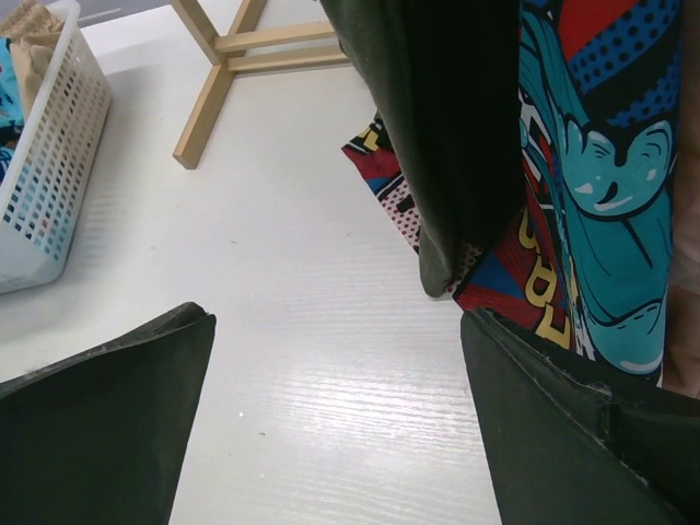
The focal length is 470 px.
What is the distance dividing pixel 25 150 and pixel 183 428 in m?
0.397

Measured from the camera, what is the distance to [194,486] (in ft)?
1.083

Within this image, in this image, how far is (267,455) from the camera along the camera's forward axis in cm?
32.4

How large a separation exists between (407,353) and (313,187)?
0.174 metres

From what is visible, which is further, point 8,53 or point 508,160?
point 8,53

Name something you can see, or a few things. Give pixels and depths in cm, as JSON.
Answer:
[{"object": "dark hem", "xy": [446, 251], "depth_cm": 29.0}]

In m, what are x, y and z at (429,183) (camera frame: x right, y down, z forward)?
(0.041, -0.041, 0.244)

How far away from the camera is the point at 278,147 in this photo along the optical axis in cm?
45.4

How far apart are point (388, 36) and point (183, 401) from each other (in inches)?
5.94

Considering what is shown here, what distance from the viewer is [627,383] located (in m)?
0.087

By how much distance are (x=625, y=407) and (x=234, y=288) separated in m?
0.355

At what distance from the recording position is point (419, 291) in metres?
0.342

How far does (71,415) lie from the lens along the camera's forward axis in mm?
74

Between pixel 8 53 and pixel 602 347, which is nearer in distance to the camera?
pixel 602 347

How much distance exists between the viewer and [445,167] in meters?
0.245

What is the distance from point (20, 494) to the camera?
63 millimetres

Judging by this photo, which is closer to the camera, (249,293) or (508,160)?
(508,160)

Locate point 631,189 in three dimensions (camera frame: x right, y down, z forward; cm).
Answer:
(7.9, -2.0, 13.3)
